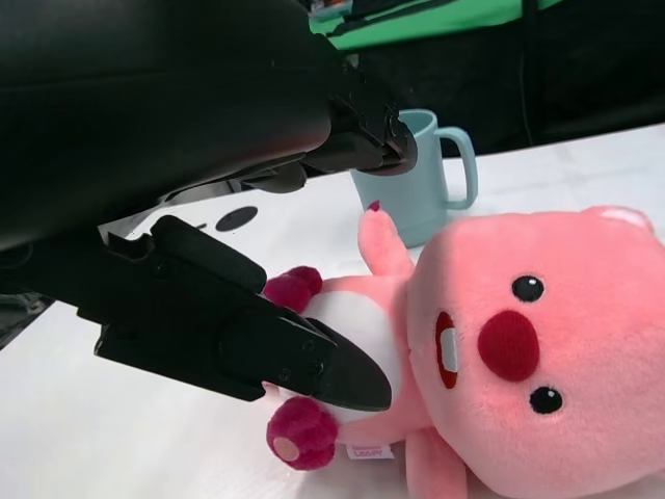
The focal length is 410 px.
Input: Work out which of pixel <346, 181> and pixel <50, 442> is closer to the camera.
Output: Pixel <50, 442>.
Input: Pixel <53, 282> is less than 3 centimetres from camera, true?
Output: No.
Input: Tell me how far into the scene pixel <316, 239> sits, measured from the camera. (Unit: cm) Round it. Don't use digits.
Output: Forty-three centimetres.
